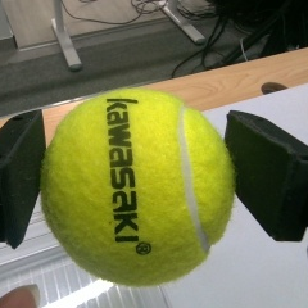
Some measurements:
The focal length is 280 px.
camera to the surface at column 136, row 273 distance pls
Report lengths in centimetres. The camera is 7.0 centimetres from the surface at column 136, row 273.
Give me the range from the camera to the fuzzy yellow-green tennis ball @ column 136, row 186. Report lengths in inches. Depth: 2.5 inches.
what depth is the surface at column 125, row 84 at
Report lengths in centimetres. The camera is 147.1 centimetres from the surface at column 125, row 84.
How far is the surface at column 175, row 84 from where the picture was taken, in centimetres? The surface at column 175, row 84 sits about 47.9 centimetres away.
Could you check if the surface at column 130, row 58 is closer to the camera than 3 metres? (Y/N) Y
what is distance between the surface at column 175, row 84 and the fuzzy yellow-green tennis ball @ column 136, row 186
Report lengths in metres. They're about 0.436 metres apart.
